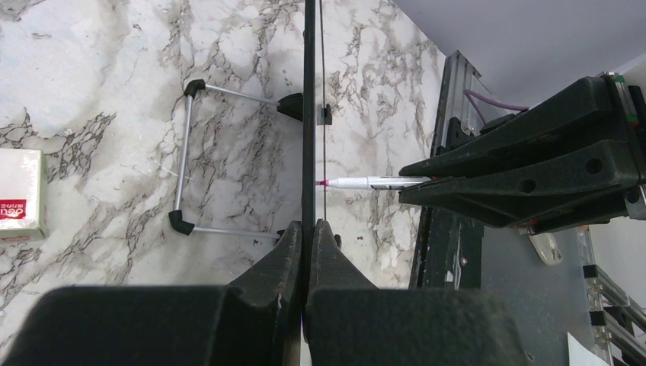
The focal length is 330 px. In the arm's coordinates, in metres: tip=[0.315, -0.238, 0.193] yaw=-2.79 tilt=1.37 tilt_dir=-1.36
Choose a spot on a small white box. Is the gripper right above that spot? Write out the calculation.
Small white box: at (23, 175)
Going straight down, the gripper lands at: (203, 285)
Gap right in the picture: about -0.132 m
Gap up in the picture: about 0.052 m
Picture right, in the arm's axes = (cos(yaw), sin(yaw)) = (cos(-2.79), sin(-2.79)) = (-0.939, -0.344)
Picture up, in the arm's axes = (-sin(yaw), cos(yaw)) = (0.344, -0.939)
Move = gap right * picture right + gap up * picture up = -0.132 * (-0.939, -0.344) + 0.052 * (0.344, -0.939) = (0.142, -0.003) m
Goal = tip + move = (0.315, -0.238) + (0.142, -0.003) = (0.457, -0.241) m
Length of the move = sqrt(0.142^2 + (-0.003)^2) = 0.142 m
Lined up (within 0.02 m)? 0.142 >= 0.02, so no
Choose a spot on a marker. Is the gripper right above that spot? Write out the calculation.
Marker: at (382, 183)
Going straight down, the gripper lands at: (203, 285)
Gap right in the picture: about 0.075 m
Gap up in the picture: about 0.054 m
Picture right, in the arm's axes = (cos(yaw), sin(yaw)) = (cos(-2.79), sin(-2.79)) = (-0.939, -0.344)
Picture up, in the arm's axes = (-sin(yaw), cos(yaw)) = (0.344, -0.939)
Move = gap right * picture right + gap up * picture up = 0.075 * (-0.939, -0.344) + 0.054 * (0.344, -0.939) = (-0.052, -0.077) m
Goal = tip + move = (0.315, -0.238) + (-0.052, -0.077) = (0.263, -0.315) m
Length of the move = sqrt((-0.052)^2 + (-0.077)^2) = 0.093 m
Lined up (within 0.02 m)? 0.093 >= 0.02, so no
